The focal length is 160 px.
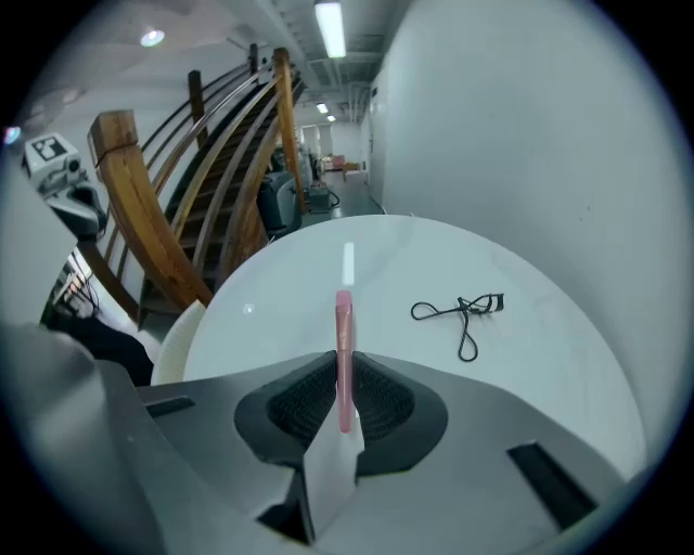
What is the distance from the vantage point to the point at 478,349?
13.6 centimetres

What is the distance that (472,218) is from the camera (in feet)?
1.677

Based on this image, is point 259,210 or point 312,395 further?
point 259,210

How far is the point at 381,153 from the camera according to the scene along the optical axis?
2.091 meters

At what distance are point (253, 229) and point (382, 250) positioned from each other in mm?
1516

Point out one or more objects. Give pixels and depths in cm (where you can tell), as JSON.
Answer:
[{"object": "black eyelash curler", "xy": [463, 315], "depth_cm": 16.8}, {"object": "thin pink stick", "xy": [343, 348]}]

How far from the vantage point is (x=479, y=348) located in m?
0.136

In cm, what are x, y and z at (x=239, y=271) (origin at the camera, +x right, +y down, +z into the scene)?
(-18.8, -0.3, 25.9)

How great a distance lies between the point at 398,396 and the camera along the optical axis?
0.216 feet

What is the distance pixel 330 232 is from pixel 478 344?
12.20 inches

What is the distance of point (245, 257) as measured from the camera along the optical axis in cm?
129.6

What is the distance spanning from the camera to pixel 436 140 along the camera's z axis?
676mm

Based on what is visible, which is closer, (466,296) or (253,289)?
(466,296)

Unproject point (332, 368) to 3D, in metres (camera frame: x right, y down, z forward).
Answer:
(-0.009, 0.062, 0.098)

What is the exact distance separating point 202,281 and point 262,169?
54.81 inches

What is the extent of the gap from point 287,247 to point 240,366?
21.9cm

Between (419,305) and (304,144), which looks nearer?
(419,305)

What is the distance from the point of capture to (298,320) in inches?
7.26
